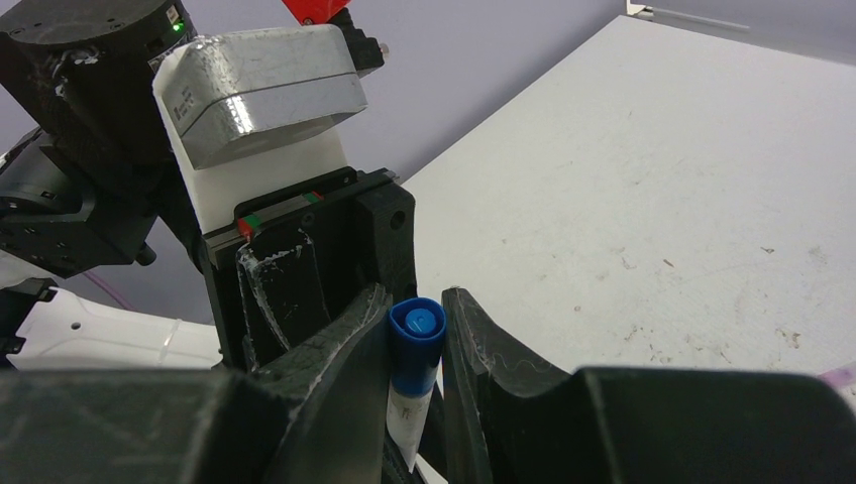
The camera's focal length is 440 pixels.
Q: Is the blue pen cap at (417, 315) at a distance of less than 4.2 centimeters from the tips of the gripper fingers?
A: yes
